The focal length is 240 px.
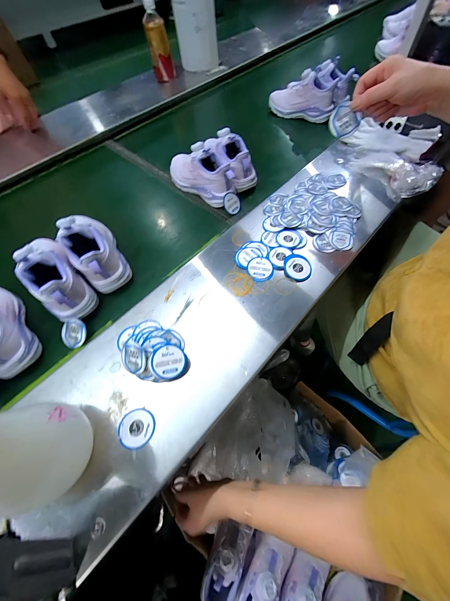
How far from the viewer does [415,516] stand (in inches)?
7.37

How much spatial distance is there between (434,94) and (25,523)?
73.9cm

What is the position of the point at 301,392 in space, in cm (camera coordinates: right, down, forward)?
(24.5, 29.0, 73.1)

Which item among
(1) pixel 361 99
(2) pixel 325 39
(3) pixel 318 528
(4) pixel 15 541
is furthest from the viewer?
(2) pixel 325 39

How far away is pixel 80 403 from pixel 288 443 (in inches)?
17.14

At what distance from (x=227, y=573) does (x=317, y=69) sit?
4.042 ft

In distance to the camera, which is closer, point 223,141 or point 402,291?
point 402,291

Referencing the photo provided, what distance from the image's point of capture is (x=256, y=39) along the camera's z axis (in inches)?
42.56

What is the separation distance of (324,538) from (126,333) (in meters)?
0.381

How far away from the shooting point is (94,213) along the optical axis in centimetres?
75.9

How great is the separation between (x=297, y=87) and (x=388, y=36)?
599mm

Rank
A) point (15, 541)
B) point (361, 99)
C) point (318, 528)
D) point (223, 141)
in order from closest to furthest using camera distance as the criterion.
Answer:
point (15, 541) → point (318, 528) → point (361, 99) → point (223, 141)

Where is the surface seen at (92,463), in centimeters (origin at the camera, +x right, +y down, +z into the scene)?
(-17.0, 21.2, 32.3)

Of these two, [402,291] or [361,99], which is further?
[361,99]

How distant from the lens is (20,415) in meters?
0.275

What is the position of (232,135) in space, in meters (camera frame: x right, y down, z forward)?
(0.022, -0.375, 0.536)

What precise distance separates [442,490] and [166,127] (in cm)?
114.1

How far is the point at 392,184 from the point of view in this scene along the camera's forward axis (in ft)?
1.619

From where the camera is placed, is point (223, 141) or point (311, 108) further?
point (311, 108)

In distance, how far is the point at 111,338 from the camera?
40.3 cm

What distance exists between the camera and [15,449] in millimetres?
255

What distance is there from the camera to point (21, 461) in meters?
0.256

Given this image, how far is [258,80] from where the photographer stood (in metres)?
1.022
